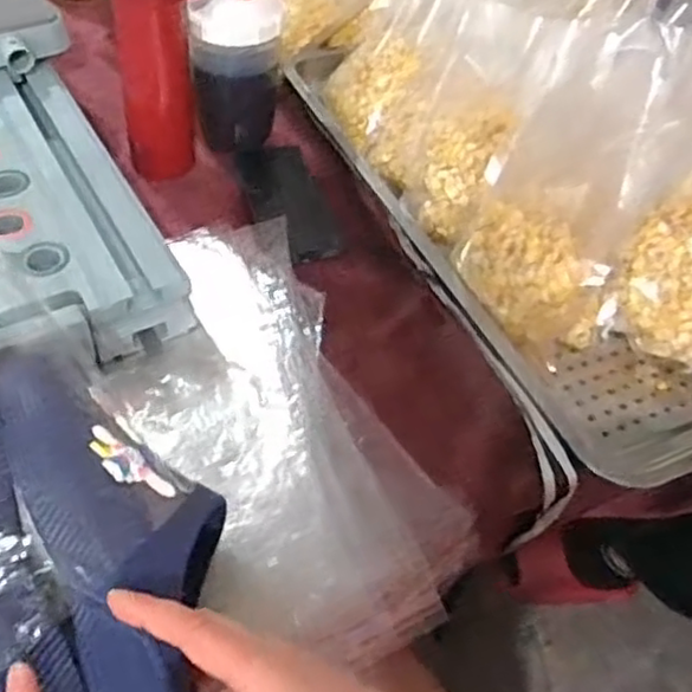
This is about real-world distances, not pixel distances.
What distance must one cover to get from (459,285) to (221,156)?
0.309 meters

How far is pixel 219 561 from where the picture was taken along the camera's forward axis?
0.503m

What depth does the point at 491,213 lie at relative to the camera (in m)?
0.626

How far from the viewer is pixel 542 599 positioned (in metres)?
1.307

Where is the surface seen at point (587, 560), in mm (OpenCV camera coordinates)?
(380, 338, 1281)

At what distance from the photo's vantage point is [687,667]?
49.00 inches

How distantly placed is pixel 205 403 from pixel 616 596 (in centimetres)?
92.3

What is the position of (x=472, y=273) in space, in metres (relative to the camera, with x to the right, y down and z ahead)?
(0.101, -0.060, 0.638)

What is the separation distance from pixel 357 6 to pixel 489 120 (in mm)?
316

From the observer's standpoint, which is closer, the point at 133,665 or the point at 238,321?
the point at 133,665

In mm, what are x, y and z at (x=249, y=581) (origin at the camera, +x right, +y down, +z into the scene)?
(-63, 148, 498)

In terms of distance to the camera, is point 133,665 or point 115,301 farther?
point 115,301

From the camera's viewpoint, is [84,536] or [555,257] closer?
[84,536]

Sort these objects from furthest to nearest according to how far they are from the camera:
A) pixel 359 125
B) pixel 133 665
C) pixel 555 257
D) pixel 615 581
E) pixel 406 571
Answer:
pixel 615 581 > pixel 359 125 > pixel 555 257 > pixel 406 571 > pixel 133 665

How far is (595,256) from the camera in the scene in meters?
0.675

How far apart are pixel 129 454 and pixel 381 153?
44.9 centimetres

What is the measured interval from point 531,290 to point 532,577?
832 mm

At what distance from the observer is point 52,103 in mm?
752

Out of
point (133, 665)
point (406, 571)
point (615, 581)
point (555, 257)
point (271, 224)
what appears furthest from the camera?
point (615, 581)

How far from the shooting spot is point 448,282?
2.184 feet

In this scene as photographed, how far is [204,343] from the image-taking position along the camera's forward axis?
2.093 ft

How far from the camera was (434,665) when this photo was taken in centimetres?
130.8

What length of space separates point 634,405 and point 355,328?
23.5cm
